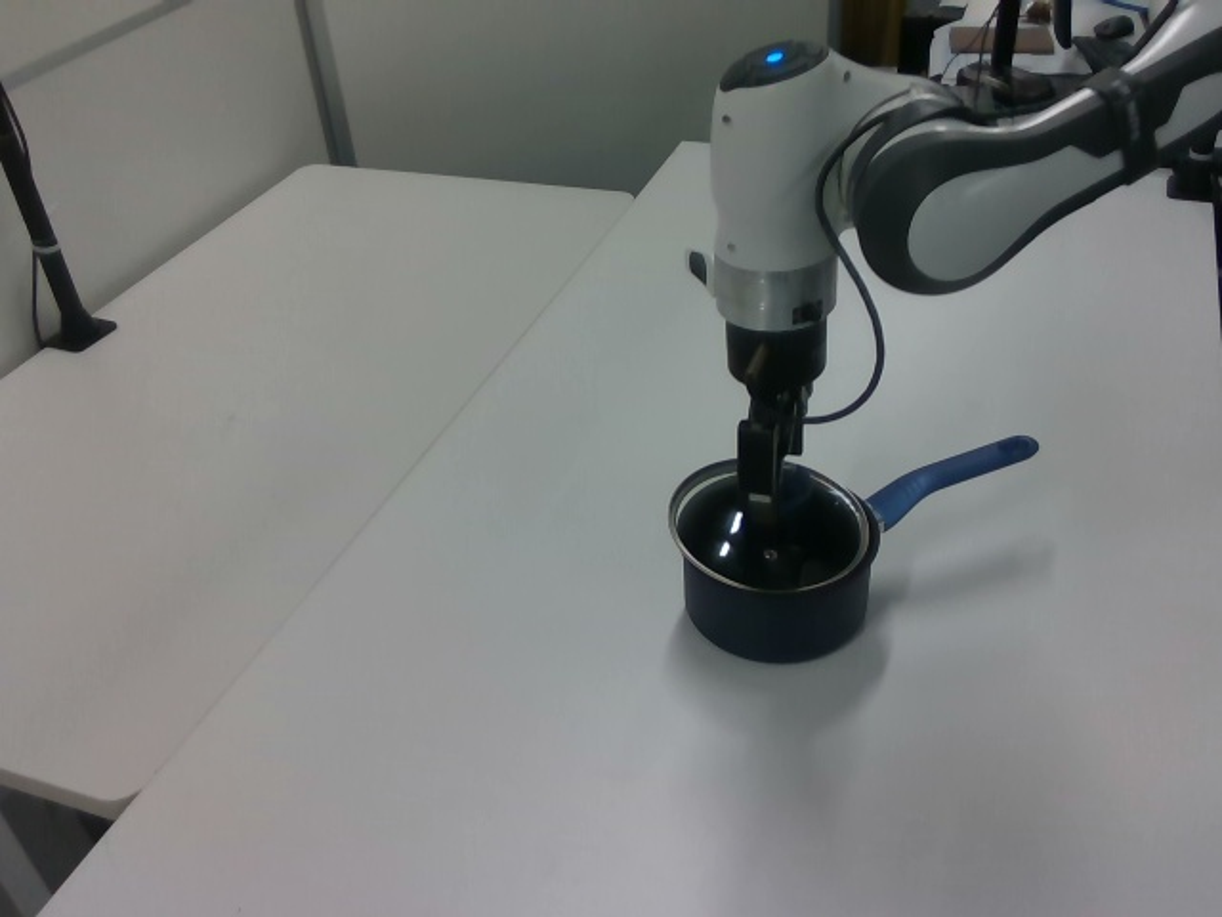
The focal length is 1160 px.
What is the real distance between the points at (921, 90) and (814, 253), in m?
0.123
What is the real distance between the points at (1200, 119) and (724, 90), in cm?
28.3
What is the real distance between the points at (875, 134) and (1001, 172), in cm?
9.2
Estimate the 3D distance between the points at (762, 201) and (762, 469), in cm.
19.9
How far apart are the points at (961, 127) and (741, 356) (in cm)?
22.3
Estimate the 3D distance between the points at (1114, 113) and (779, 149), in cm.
19.5
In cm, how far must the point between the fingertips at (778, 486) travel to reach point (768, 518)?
5.8
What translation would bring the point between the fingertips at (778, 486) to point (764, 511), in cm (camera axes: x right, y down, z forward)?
-1.8, 1.8, -5.4
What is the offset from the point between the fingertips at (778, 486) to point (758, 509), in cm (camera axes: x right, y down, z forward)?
-2.2, 1.6, -5.3
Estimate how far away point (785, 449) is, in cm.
87.6
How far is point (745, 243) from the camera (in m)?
0.785
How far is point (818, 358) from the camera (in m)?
0.848
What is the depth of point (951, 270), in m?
0.698
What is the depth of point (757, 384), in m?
0.852
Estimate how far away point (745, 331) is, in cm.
84.1
